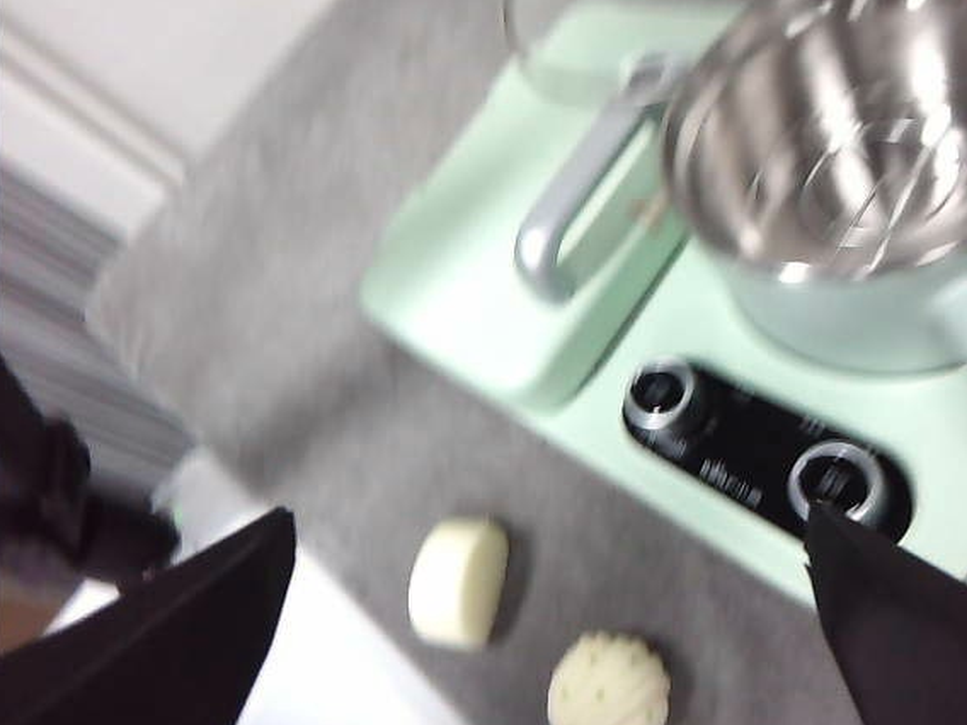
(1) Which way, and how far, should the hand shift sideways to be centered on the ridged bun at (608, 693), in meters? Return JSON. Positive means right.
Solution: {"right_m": 0.025}
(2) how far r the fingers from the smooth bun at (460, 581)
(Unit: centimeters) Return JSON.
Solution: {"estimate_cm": 28.4}
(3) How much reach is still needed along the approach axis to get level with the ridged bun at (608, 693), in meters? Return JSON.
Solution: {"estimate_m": 0.157}
